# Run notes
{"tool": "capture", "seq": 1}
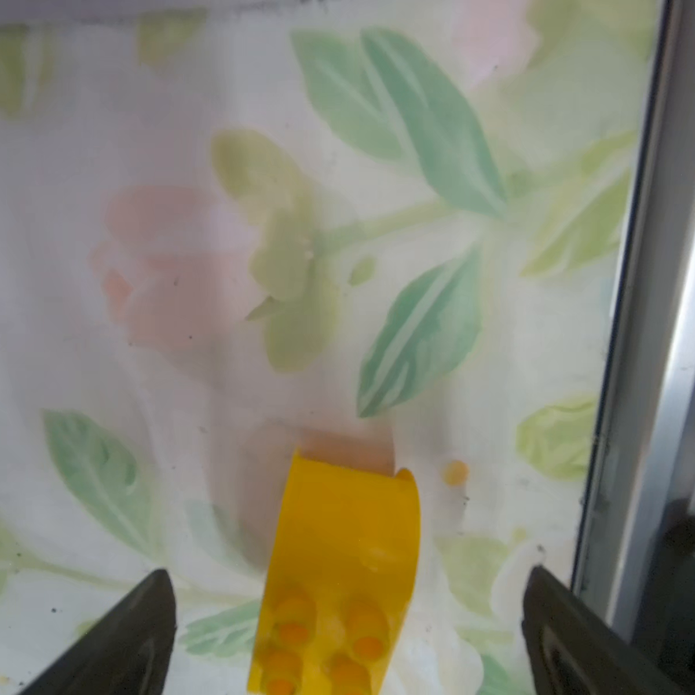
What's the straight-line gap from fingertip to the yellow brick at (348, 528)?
12mm
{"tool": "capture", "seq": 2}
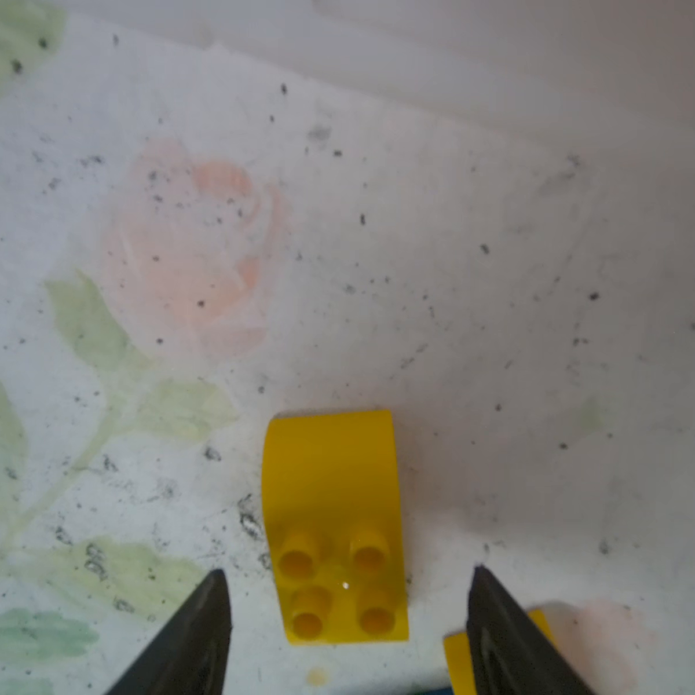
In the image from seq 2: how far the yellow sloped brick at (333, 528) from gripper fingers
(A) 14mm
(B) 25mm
(A)
